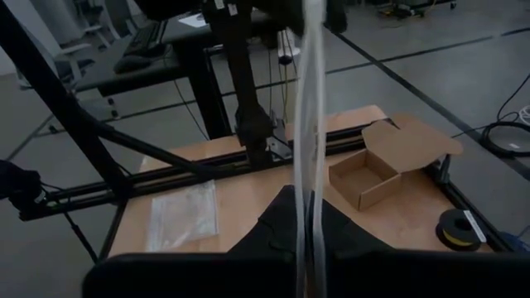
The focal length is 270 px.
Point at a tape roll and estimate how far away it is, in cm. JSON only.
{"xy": [455, 232], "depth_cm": 45.1}
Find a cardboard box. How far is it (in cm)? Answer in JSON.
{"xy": [406, 146], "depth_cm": 58.2}
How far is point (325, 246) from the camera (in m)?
0.063
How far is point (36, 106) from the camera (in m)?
3.099
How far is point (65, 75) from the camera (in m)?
2.357
